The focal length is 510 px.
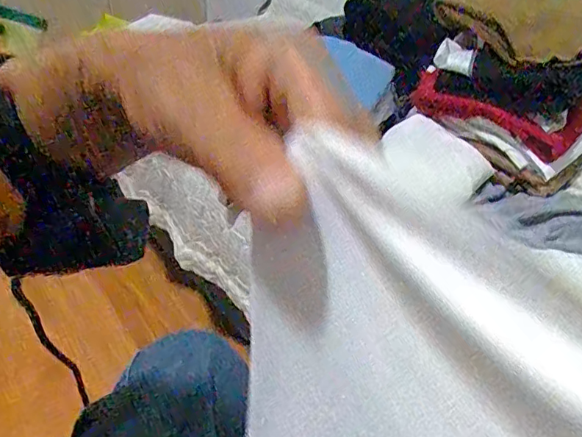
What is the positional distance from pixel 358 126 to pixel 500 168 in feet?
0.735

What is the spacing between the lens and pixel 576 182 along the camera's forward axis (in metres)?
0.727

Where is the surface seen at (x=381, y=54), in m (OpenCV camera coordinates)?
(0.141, -0.254, 0.784)

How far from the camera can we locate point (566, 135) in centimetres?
68.2

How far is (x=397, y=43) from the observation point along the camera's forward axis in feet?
2.557

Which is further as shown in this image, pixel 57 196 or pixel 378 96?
pixel 378 96

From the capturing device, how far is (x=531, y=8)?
0.645 meters

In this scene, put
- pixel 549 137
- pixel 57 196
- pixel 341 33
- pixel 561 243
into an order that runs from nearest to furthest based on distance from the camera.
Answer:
1. pixel 57 196
2. pixel 561 243
3. pixel 549 137
4. pixel 341 33

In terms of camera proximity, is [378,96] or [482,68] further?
[378,96]

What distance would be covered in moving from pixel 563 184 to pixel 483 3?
28.2 cm

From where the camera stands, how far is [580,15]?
0.613 metres

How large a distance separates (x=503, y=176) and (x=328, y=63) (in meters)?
0.311

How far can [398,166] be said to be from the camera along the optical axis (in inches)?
28.21

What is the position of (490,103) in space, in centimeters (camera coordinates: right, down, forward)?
(28.7, -16.5, 71.7)

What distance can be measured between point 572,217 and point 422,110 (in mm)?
266

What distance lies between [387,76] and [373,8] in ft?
0.344

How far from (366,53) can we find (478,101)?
0.608 feet

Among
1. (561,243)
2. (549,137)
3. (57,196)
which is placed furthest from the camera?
(549,137)

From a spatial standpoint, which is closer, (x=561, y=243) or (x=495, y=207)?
(x=561, y=243)

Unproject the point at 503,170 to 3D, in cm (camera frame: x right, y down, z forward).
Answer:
(31.3, -7.1, 73.5)

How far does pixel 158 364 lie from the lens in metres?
0.485

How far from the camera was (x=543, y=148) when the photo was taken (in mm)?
695

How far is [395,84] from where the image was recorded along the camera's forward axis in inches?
31.23
